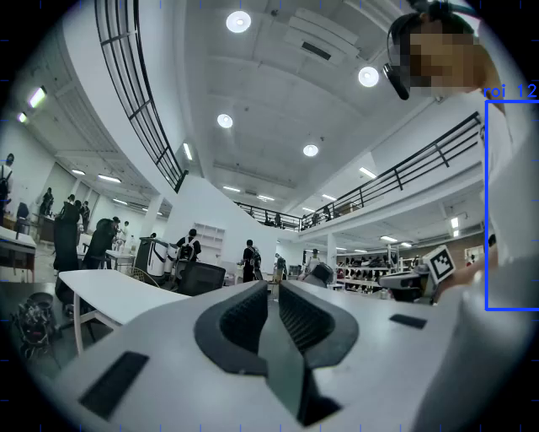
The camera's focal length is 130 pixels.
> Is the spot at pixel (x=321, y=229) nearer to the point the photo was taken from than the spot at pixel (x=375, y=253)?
No
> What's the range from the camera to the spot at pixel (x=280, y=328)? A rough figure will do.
It's about 180 cm away.
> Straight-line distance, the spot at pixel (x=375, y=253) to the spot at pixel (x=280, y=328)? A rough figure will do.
They're about 329 cm apart.
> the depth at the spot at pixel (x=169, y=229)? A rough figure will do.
Approximately 365 cm.
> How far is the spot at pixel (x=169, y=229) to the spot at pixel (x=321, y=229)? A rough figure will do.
Around 564 cm, point to point.
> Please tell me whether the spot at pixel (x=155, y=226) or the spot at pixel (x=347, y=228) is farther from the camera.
Farther: the spot at pixel (x=155, y=226)
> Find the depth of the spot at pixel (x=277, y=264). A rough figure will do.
Looks like 639 cm.
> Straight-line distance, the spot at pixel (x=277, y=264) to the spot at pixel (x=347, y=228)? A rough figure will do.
Somewhere around 404 cm.
